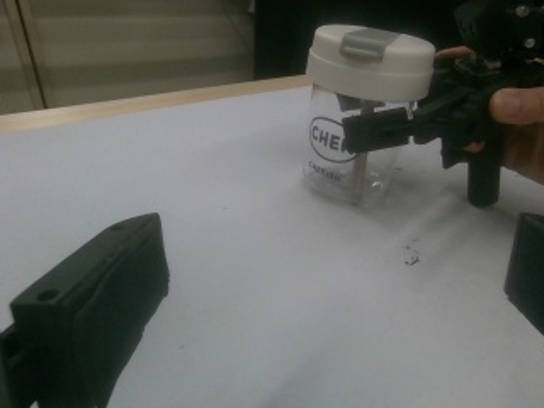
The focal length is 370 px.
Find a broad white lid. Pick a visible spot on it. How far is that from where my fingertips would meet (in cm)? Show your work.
Where the fingertips would meet: at (331, 225), depth: about 11.2 cm
Broad white lid: at (371, 63), depth: about 21.1 cm
Ahead = object depth - fingertip depth = 21.1 - 11.2 = 9.9 cm
Right of the fingertips: about 3.3 cm
Down from the fingertips: about -8.7 cm
Total distance = sqrt(ahead^2 + right^2 + down^2) = sqrt(9.9^2 + 3.3^2 + (-8.7)^2) = 13.6 cm
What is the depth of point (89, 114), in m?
0.413
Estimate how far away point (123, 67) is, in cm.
145.6
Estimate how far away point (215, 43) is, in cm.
170.9
